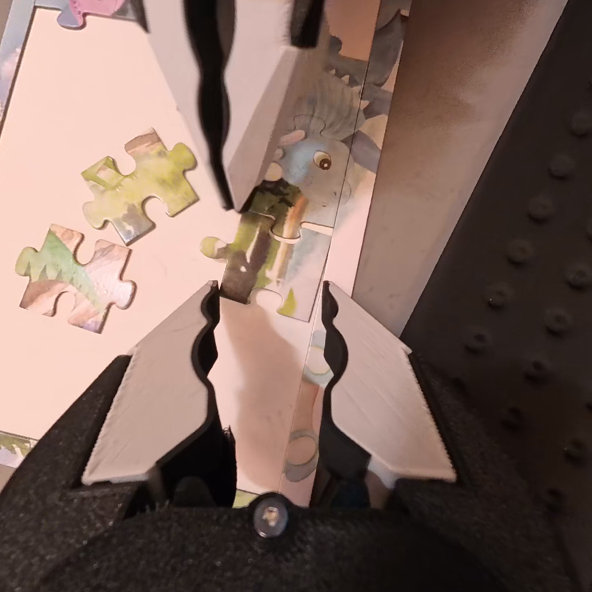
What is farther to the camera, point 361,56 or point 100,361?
point 361,56

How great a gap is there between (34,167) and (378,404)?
20.6 centimetres

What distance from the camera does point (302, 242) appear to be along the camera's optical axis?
0.533ft

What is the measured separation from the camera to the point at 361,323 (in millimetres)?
107

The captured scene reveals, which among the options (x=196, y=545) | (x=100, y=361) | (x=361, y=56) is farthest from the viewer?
(x=361, y=56)

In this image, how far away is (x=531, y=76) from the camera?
0.573ft

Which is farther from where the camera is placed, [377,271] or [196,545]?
[377,271]

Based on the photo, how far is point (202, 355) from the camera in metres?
0.094

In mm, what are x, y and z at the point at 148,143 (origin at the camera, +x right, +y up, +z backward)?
(-79, 80, -167)

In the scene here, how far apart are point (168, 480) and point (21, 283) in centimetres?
15.8

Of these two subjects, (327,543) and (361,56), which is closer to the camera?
(327,543)

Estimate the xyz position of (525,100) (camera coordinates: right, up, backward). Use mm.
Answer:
(111, 94, -168)

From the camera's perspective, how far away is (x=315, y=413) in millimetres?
151

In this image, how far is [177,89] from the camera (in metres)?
0.119

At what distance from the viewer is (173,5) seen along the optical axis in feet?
0.346

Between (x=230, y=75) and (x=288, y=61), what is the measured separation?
0.070 ft

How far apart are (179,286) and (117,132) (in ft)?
0.297

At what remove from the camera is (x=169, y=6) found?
10.6 cm

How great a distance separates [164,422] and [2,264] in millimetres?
159

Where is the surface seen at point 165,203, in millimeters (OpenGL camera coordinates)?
(-69, 47, -163)

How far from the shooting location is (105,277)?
15.7 centimetres

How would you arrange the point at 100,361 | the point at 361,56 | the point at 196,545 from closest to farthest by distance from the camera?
the point at 196,545
the point at 100,361
the point at 361,56

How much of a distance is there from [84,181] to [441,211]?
187mm
